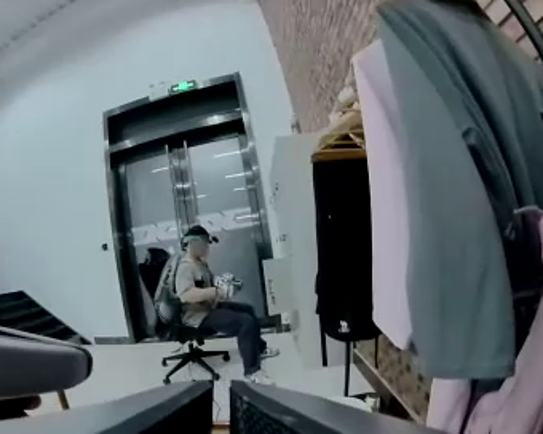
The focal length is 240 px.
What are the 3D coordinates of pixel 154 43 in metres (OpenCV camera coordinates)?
(-1.536, -2.570, 2.963)

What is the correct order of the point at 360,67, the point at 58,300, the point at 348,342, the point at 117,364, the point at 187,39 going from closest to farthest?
1. the point at 360,67
2. the point at 348,342
3. the point at 117,364
4. the point at 58,300
5. the point at 187,39

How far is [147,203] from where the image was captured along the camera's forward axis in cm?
289.6

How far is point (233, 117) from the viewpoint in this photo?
2925 mm

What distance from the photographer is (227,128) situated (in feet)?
9.91

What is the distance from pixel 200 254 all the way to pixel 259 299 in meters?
1.25

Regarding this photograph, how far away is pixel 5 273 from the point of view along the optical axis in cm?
241.2

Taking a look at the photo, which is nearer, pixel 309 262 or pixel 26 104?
pixel 309 262

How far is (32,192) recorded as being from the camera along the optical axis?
2.60 m

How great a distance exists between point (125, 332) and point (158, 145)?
2.53 metres

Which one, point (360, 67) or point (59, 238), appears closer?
point (360, 67)

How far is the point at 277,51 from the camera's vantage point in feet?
9.76

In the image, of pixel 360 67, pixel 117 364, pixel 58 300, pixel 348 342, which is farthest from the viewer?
pixel 58 300

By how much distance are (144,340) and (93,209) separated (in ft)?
6.21

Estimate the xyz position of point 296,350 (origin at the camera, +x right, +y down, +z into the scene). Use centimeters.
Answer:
(27.1, 123.5, 208.9)

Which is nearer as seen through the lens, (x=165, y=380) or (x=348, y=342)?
(x=348, y=342)

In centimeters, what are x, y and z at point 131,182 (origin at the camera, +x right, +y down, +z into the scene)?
(-182.1, -51.3, 291.4)

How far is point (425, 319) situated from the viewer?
0.25 meters

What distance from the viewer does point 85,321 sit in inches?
98.12

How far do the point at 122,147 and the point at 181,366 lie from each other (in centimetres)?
276.4

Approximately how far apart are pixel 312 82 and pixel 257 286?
220.7 centimetres

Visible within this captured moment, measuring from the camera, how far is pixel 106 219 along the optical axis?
2668 mm

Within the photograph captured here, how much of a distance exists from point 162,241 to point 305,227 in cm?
193.3
